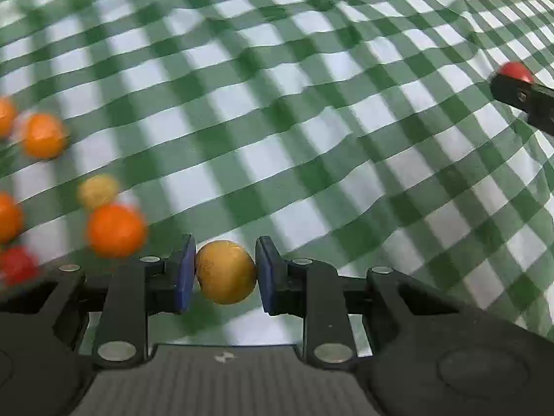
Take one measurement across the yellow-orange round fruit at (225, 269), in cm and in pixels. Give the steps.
Actual size ≈ 2.5 cm
Edges: (225, 239), (225, 305)
Size in the image = 305 - 239 = 66 px
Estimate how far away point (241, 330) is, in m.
0.212
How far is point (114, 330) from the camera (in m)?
0.066
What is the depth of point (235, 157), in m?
0.279
